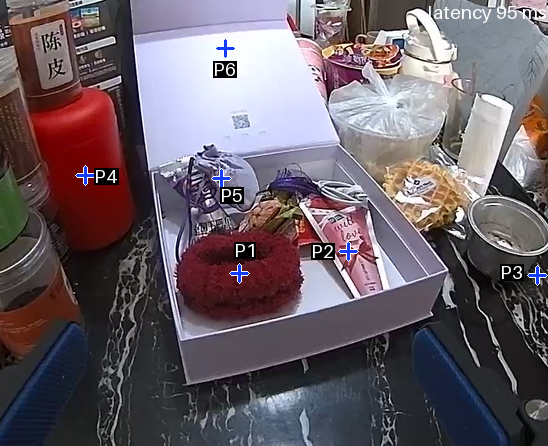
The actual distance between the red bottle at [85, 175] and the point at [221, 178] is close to 0.128 m.
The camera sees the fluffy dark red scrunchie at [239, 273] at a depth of 0.319 m.
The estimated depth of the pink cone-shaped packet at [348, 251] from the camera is 0.373 m.
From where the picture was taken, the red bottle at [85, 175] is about 0.346 m away.
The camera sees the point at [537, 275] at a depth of 0.385 m.
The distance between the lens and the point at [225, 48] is 0.498 m.
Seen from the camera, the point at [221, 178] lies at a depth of 0.376 m.
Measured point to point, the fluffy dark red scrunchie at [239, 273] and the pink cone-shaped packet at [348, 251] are 0.110 m apart.
